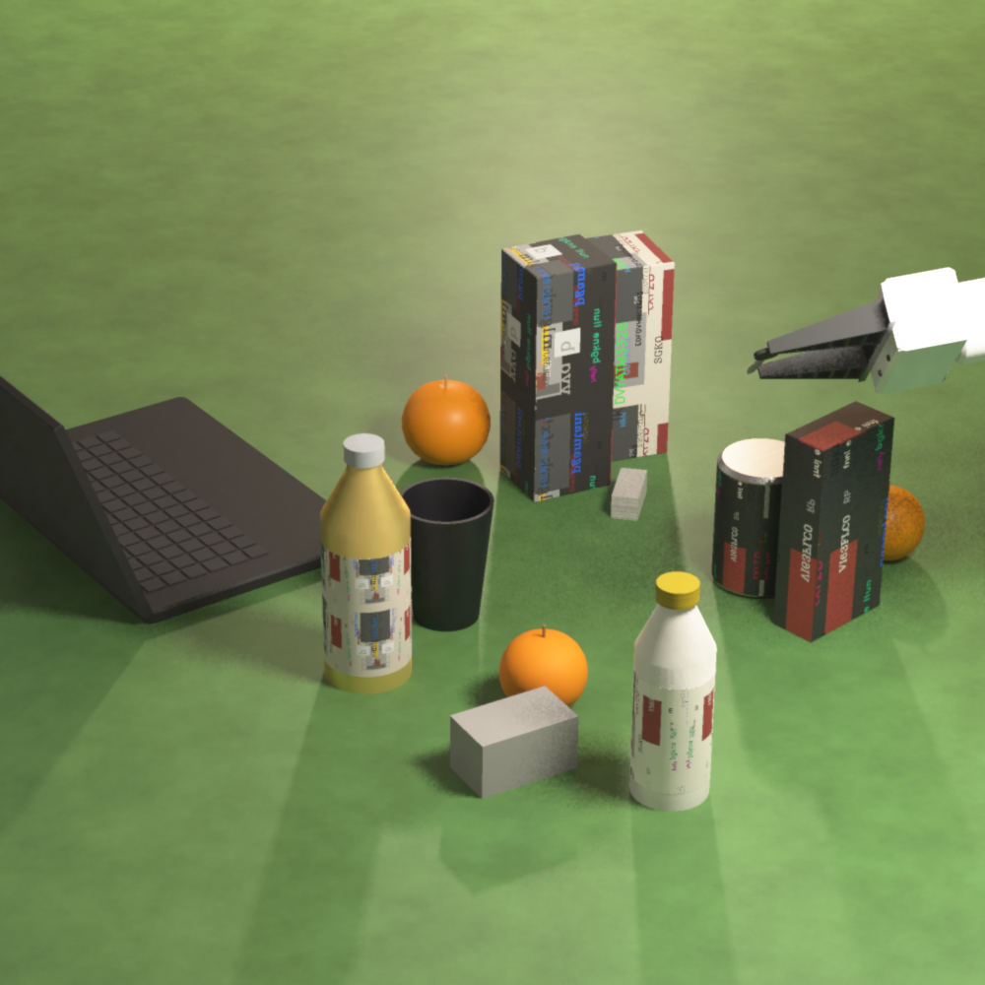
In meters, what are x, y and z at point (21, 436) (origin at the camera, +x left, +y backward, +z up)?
(0.366, -2.194, 0.043)

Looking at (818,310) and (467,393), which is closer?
(467,393)

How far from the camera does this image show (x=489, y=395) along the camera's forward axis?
8.456 ft

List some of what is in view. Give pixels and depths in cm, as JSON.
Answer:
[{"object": "cup", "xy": [448, 551], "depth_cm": 216.8}, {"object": "laptop", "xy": [158, 502], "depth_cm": 236.8}]

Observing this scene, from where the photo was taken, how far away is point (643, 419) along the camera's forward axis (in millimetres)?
2455

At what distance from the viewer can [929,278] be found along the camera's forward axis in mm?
1978

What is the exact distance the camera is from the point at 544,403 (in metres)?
2.357

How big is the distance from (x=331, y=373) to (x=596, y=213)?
0.463 meters

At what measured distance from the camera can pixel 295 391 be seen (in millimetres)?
2582

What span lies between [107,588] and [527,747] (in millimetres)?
426

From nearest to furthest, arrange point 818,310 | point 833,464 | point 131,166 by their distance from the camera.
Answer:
point 833,464 → point 818,310 → point 131,166

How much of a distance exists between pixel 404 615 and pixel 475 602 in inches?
4.18

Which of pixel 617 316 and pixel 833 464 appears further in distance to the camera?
pixel 617 316

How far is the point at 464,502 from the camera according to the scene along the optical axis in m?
2.221

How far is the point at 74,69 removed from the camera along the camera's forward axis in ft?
10.916

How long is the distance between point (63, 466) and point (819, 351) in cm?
57.3

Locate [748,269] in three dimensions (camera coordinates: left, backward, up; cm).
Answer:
(-25.6, -282.9, 22.3)

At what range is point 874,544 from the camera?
221.4cm
